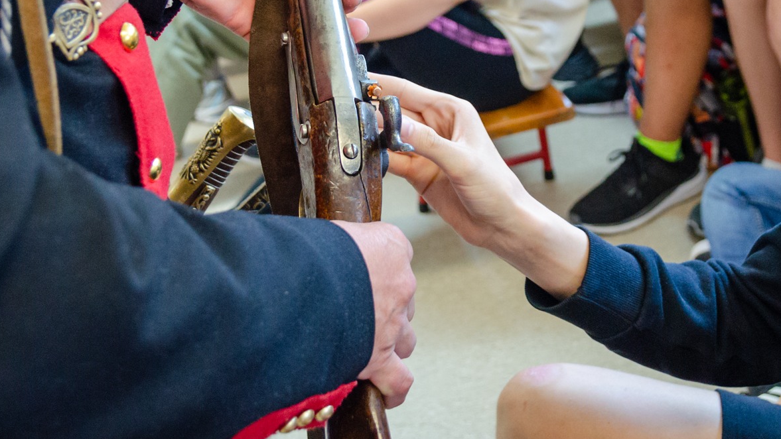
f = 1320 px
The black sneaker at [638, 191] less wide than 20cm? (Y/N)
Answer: Y.
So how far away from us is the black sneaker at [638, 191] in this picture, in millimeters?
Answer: Its depth is about 1968mm.
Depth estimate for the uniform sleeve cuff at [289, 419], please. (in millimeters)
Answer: I'd estimate 918mm.
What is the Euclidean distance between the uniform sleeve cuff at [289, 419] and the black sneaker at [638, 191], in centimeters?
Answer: 112.3cm or so.
